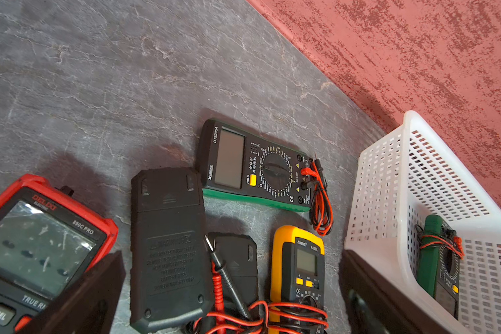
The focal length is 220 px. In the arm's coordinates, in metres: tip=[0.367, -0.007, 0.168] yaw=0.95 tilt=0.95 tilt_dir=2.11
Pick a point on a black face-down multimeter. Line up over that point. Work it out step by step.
Black face-down multimeter: at (168, 249)
Going straight down, the gripper lands at: (164, 246)
Error right in the picture ≈ 0.004 m
Error up in the picture ≈ -0.002 m
Picture right, in the arm's axes = (cos(yaw), sin(yaw)) = (cos(0.95), sin(0.95)) = (0.582, 0.813)
Picture up, in the arm's axes = (-sin(yaw), cos(yaw)) = (-0.813, 0.582)
Move = error right × picture right + error up × picture up = 0.004 × (0.582, 0.813) + (-0.002) × (-0.813, 0.582) = (0.004, 0.002) m
Target = tip + move = (0.367, -0.007) + (0.004, 0.002) = (0.371, -0.005) m
Distance to move = √(0.004² + 0.002²) = 0.004 m
Lined up before the move (within 0.02 m)? 0.004 < 0.02, so yes
